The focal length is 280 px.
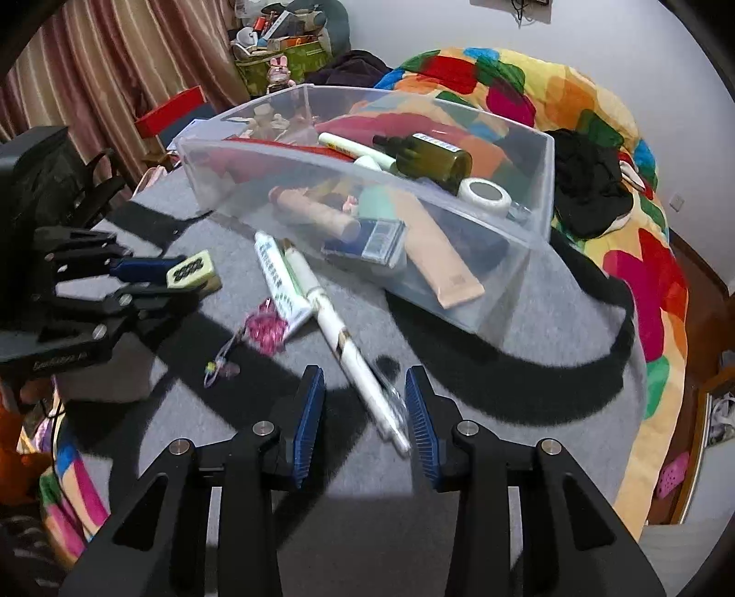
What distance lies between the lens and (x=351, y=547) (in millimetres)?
88

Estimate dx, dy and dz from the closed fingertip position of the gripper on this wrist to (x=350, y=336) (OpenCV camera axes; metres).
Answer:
(-0.006, -0.021, 0.005)

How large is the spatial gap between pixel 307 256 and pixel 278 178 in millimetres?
56

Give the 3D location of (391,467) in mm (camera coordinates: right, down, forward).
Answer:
(13, 71, 109)

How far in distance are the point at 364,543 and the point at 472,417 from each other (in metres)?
0.077

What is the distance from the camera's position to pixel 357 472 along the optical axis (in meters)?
0.108

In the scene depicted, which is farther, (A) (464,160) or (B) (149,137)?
(B) (149,137)

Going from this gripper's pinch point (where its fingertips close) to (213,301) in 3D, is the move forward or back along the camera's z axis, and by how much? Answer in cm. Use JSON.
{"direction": "forward", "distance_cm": 3.2}

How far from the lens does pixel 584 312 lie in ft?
0.465

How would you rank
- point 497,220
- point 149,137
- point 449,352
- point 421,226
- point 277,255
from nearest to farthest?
point 497,220
point 421,226
point 449,352
point 277,255
point 149,137

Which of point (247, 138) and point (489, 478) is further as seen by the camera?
point (247, 138)

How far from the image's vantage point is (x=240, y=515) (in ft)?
0.147

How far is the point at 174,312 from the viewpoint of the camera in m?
0.148

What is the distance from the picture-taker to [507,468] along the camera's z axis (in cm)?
6.1

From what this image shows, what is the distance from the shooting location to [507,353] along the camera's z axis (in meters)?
0.137

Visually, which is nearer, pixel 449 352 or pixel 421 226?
pixel 421 226

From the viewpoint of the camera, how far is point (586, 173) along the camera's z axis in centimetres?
38.2

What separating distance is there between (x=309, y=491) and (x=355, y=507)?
0.070 feet

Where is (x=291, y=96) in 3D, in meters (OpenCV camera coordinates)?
(-0.073, -0.218, 0.232)

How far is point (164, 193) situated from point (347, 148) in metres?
0.212

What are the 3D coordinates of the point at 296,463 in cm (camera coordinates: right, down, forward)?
(-1.8, 4.3, 6.7)

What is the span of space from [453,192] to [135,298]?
226 mm

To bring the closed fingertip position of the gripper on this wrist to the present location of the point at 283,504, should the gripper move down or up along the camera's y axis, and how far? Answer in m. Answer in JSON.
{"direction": "down", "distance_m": 0.051}

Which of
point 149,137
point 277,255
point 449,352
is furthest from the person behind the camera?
point 149,137

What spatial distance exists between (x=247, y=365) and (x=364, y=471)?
0.256 feet

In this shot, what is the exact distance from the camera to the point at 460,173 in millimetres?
192

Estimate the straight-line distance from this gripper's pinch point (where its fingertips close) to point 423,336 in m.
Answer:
0.040
